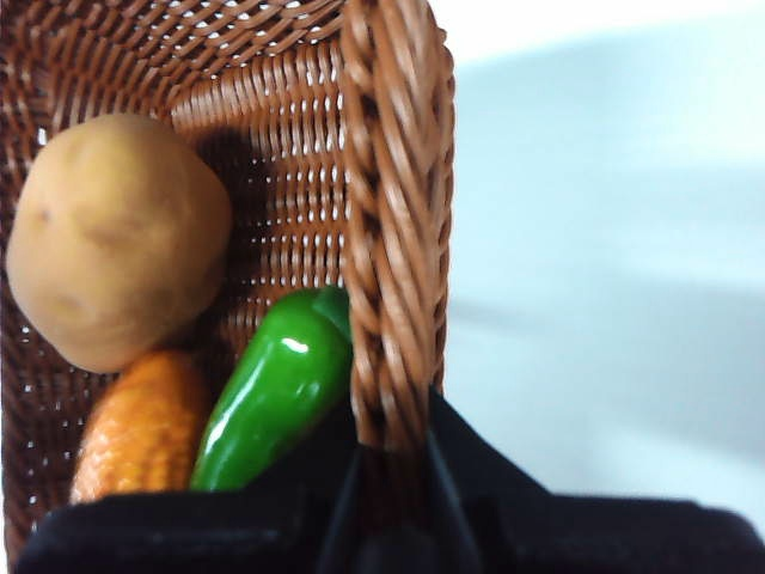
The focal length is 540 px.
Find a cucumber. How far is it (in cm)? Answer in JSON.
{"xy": [275, 388], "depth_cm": 13.3}
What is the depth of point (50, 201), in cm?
16.7
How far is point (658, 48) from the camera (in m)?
0.275
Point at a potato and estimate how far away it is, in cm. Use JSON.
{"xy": [115, 239], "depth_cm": 16.9}
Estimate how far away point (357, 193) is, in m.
0.099
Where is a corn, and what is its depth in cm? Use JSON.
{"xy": [144, 423], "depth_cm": 17.0}
